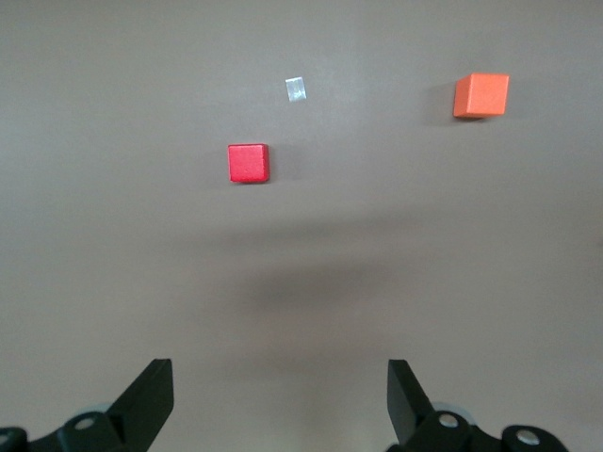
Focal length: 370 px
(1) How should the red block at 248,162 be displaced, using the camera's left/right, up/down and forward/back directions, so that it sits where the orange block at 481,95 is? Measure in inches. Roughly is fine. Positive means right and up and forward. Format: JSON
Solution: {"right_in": 12, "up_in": 3, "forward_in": -1}
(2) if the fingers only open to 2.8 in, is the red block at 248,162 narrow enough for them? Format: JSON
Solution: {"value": true}
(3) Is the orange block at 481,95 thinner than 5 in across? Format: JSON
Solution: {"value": true}
